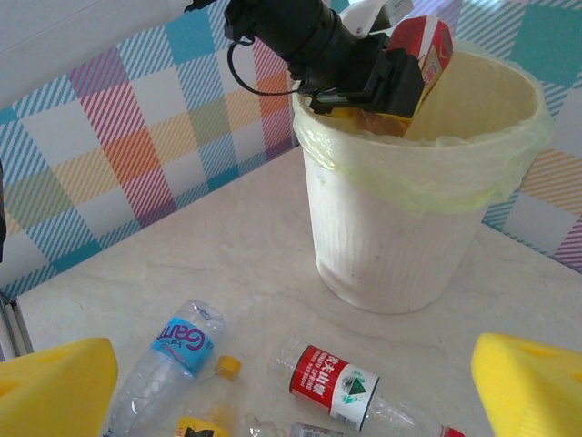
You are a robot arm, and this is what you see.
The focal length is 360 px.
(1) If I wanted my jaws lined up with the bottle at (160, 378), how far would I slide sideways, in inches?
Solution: Roughly 6.1in to the left for the bottle at (160, 378).
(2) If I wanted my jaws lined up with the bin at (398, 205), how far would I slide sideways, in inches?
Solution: Roughly 4.2in to the right for the bin at (398, 205).
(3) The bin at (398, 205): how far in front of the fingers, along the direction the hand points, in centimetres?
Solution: Still 24.9cm.
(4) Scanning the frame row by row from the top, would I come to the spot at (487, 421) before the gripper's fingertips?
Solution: No.
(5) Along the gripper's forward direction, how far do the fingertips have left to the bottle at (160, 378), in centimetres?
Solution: Around 23.0cm forward.
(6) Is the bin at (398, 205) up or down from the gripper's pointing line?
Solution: To aim directly at the bin at (398, 205), the end effector must shift, in its own frame, down.
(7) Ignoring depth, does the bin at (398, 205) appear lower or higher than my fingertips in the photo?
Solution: The bin at (398, 205) is higher in the photo.
